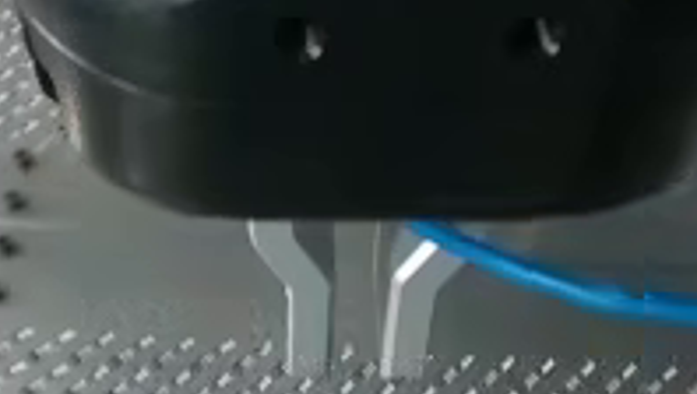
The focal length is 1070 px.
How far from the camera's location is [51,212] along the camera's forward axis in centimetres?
56.5

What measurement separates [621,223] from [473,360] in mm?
127

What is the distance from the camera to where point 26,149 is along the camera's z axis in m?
0.592

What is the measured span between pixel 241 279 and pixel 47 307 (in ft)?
0.325

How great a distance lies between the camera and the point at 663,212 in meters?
0.605

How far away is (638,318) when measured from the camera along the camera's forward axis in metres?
0.556

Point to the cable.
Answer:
[645, 300]

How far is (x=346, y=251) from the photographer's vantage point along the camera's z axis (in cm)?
56.9

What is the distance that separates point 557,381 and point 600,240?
3.76 inches

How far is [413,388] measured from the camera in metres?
0.517

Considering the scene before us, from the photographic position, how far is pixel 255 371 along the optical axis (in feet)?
1.689

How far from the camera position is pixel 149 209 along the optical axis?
57.4 cm

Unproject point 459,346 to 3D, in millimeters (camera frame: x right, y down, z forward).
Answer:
(56, 75, 535)

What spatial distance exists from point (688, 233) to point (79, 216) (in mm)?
329

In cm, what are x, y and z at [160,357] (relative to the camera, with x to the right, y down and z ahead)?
(-9.2, 7.8, 51.5)
